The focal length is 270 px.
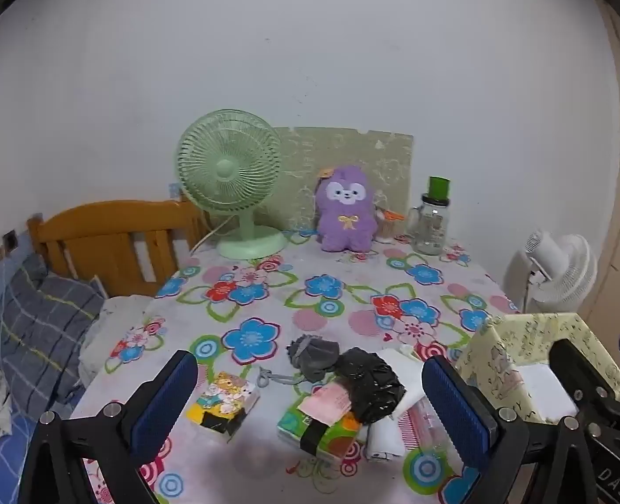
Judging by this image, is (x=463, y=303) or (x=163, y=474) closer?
(x=163, y=474)

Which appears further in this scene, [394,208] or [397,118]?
[394,208]

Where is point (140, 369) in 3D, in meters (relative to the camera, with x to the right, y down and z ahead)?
(-0.234, 0.156, 0.292)

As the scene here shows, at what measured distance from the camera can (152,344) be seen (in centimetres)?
33.7

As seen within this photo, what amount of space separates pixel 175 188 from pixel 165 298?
1.304ft

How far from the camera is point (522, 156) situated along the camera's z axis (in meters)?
0.62

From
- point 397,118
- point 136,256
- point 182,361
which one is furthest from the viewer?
point 136,256

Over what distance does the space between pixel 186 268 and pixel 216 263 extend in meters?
0.07

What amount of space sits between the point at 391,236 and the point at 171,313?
543mm

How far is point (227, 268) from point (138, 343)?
259 millimetres

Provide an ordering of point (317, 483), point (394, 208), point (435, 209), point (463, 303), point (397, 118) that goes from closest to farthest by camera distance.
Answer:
point (317, 483) → point (463, 303) → point (435, 209) → point (397, 118) → point (394, 208)

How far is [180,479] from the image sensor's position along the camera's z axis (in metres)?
0.17

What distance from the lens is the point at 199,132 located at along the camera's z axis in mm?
443

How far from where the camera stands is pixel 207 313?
41.5 centimetres

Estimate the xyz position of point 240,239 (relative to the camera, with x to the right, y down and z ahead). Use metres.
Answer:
(-0.168, -0.031, 0.639)

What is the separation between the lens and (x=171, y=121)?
62.8 centimetres

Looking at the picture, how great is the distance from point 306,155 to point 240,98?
237 mm

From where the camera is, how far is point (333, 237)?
617mm

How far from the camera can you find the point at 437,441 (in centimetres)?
20.6

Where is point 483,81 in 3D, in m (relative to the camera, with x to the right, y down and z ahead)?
(0.497, -0.509, 0.545)

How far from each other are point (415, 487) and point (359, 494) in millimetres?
55

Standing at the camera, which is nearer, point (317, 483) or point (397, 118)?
point (317, 483)

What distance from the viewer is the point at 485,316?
15.66 inches
